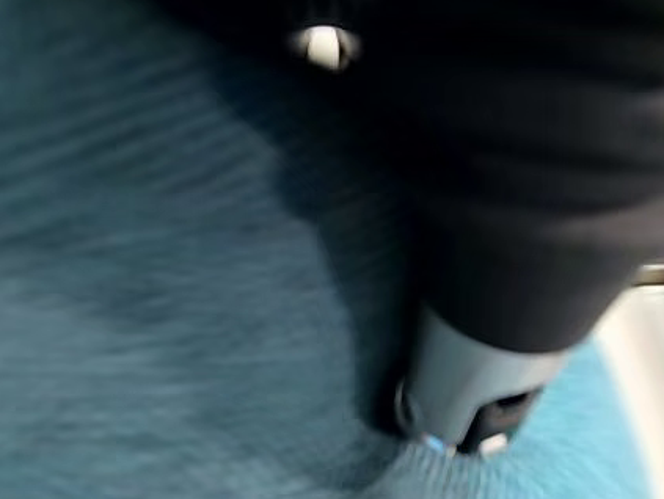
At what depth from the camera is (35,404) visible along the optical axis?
0.294 ft

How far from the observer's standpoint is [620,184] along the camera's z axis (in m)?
0.064

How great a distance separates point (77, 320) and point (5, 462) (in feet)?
0.092

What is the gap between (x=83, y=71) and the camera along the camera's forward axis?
0.107 metres

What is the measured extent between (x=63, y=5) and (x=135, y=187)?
0.042 m

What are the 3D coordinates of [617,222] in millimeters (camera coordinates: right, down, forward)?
(39, -4, 66)

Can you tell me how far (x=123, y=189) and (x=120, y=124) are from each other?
0.014 m

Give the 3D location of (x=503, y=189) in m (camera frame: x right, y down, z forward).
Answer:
(0.025, -0.009, 0.072)

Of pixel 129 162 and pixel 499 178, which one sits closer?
pixel 499 178

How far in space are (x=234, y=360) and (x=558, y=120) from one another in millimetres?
80

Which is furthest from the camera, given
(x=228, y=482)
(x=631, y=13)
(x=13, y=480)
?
(x=228, y=482)

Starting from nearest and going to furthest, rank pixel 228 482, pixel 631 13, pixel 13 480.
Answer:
pixel 631 13 < pixel 13 480 < pixel 228 482

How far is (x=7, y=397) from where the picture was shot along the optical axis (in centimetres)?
8.8

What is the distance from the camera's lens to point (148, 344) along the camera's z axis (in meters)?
0.100

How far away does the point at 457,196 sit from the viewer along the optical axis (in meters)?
0.076

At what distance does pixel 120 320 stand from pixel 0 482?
0.115 ft

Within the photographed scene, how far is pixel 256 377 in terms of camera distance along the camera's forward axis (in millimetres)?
110

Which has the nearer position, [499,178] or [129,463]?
[499,178]

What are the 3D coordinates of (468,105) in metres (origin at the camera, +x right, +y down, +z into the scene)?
(0.019, -0.020, 0.068)

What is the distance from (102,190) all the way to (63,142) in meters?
0.013

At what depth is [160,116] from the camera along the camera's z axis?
0.111 metres

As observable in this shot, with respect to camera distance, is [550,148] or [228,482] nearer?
[550,148]

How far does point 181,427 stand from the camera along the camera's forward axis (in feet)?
0.329
